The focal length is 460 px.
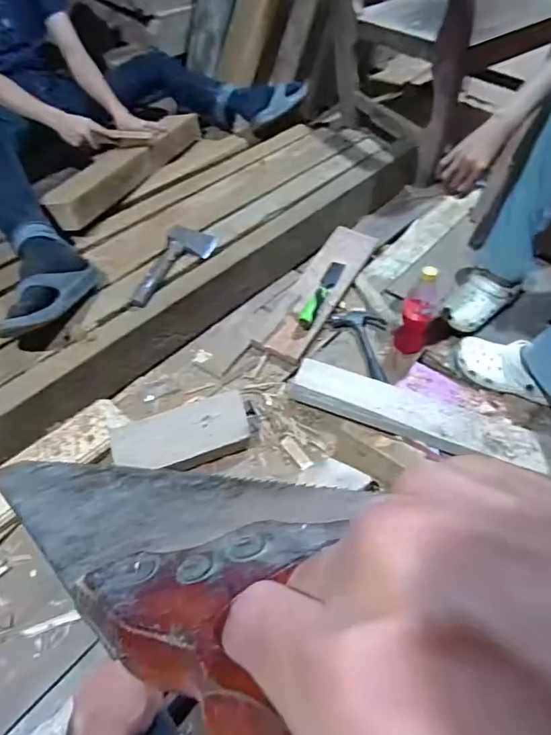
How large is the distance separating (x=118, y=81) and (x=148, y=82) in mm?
105

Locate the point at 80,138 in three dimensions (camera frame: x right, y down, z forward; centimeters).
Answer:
(-54.2, -63.7, 129.5)

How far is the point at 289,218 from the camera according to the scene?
116.0cm

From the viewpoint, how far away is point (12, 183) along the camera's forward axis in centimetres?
113.3

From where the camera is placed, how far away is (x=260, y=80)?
5.314 feet

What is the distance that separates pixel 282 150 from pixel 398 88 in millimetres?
894

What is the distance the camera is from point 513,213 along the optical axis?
106.1 cm

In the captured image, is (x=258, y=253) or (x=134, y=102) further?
(x=134, y=102)

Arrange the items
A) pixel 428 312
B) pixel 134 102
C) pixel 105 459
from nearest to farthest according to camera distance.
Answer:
pixel 105 459
pixel 428 312
pixel 134 102

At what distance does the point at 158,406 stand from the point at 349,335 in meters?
0.446

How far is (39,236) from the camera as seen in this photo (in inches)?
38.14

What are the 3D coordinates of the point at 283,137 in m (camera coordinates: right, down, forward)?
(0.026, -0.722, 1.459)

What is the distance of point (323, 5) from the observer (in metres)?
1.503

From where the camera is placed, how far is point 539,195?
1012 mm

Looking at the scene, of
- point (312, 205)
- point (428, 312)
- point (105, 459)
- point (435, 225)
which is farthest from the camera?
point (435, 225)

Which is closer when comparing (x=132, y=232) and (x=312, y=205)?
(x=132, y=232)

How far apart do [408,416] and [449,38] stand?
0.982m

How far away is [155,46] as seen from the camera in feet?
5.324

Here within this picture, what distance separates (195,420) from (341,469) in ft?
0.906

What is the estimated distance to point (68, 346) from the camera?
2.943 feet

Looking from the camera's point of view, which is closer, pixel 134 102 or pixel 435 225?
pixel 435 225

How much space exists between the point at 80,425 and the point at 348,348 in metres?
0.575

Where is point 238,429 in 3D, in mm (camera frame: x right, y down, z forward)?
(-67, 113, 845)
